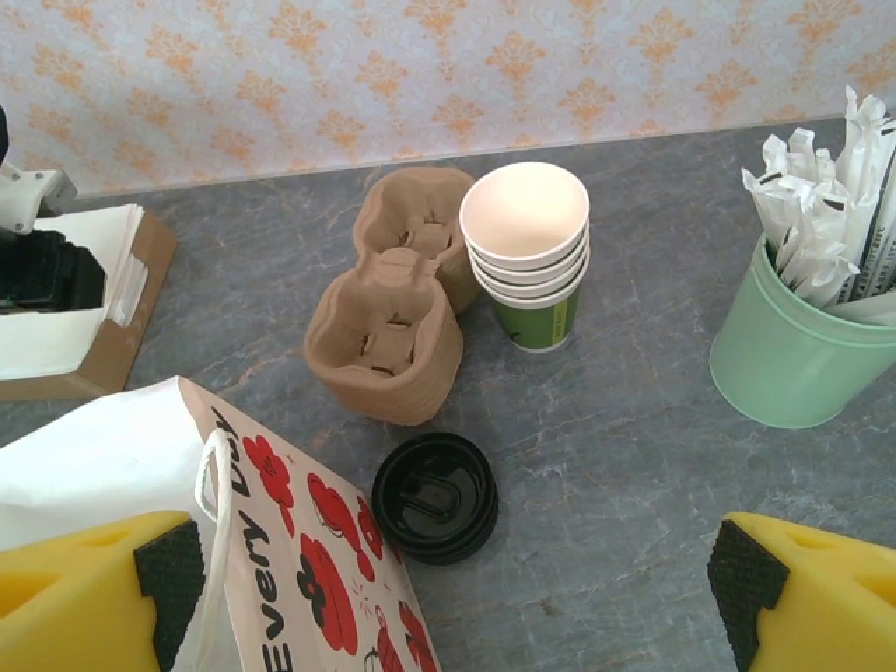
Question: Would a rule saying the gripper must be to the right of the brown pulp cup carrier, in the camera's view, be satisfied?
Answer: yes

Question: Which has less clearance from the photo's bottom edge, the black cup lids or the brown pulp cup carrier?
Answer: the black cup lids

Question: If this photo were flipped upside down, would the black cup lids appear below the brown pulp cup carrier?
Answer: no

